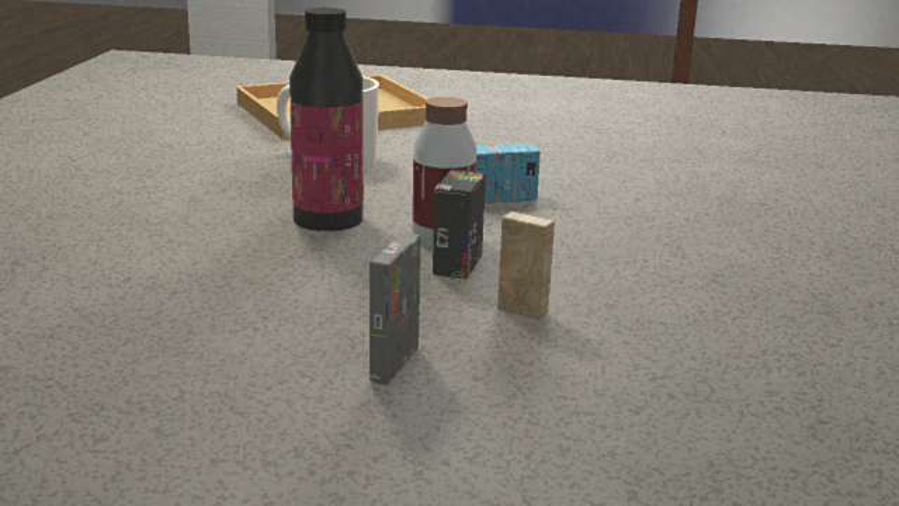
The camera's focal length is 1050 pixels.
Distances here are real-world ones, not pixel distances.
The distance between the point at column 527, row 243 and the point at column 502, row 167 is 8.5 inches.
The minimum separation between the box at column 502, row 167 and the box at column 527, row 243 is 7.5 inches.
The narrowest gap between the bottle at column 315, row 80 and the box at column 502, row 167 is 3.5 inches.
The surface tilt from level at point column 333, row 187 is 90°.
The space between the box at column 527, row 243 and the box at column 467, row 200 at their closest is 1.7 inches.
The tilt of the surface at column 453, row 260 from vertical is 0°.
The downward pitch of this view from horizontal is 22°.
